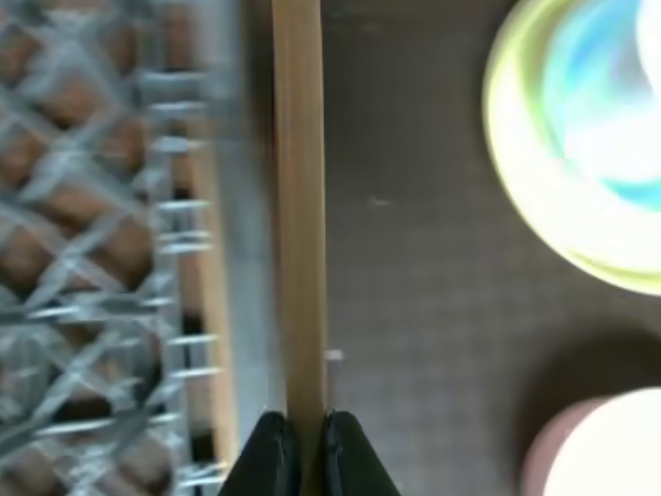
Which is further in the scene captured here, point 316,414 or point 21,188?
point 21,188

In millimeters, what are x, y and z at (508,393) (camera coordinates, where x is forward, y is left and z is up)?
(291, -92, -76)

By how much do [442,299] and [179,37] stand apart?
0.195 m

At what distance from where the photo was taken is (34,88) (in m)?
0.272

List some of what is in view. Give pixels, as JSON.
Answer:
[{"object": "chopsticks", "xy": [295, 196]}]

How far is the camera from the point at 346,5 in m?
0.303

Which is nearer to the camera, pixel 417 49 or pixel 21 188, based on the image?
pixel 21 188

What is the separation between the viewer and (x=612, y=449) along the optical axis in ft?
0.849

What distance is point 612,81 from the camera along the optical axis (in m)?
0.255

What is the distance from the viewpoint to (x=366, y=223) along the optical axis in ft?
0.953

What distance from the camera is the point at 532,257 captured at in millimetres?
301

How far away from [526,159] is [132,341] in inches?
8.87

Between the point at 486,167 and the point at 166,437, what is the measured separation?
0.216 meters

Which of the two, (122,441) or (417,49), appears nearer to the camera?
(122,441)

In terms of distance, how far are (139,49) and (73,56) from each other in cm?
3.3

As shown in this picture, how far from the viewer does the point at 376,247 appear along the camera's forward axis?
0.951 feet

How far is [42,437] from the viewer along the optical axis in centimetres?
25.1

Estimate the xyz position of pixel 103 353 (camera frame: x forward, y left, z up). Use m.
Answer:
(0.256, 0.109, -0.051)
